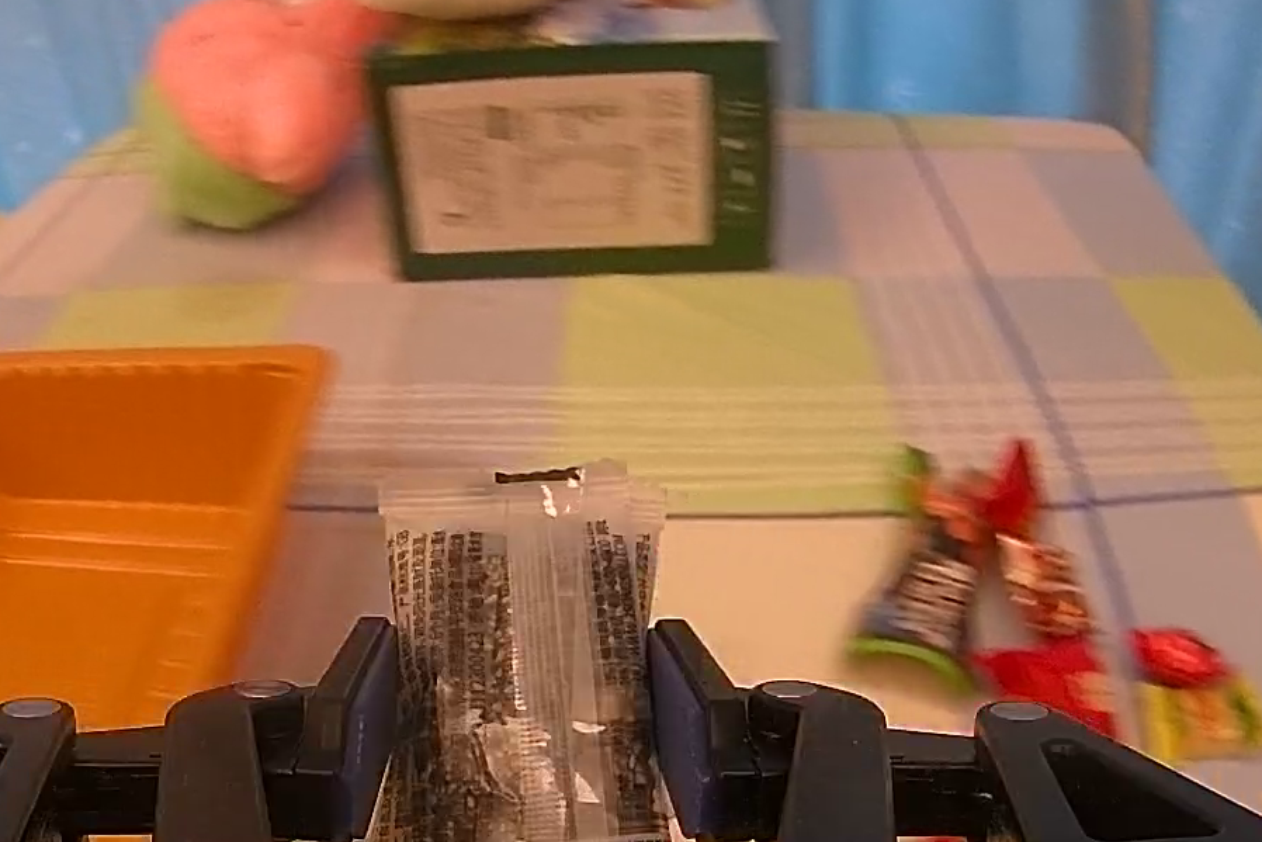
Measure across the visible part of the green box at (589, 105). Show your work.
Real size: about 19.9 cm
Endpoints: (372, 113), (773, 100)
Size in pixels = sqrt((773 - 372)^2 + (113 - 100)^2) = 401 px
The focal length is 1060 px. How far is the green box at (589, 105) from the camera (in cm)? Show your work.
Distance from the camera = focal length * real size / size in pixels = 1060 * 19.9 / 401 = 52.6 cm
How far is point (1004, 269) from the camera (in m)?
0.524
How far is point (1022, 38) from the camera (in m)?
0.725
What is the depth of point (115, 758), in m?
0.087
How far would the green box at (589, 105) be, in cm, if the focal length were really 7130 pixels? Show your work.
Distance from the camera = focal length * real size / size in pixels = 7130 * 19.9 / 401 = 353.8 cm
